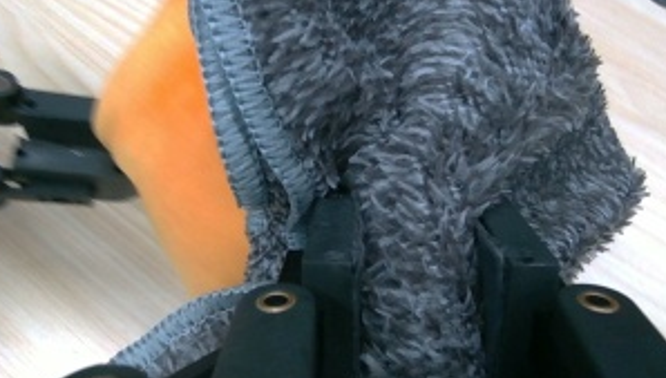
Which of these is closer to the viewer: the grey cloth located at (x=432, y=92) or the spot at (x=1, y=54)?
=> the grey cloth located at (x=432, y=92)
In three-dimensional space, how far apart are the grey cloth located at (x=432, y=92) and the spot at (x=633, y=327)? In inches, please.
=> 1.9 in
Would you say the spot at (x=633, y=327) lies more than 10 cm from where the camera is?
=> no
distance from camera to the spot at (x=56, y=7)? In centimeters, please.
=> 27.3 cm
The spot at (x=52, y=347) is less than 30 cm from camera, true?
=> yes
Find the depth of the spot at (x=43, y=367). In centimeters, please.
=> 20.2 cm
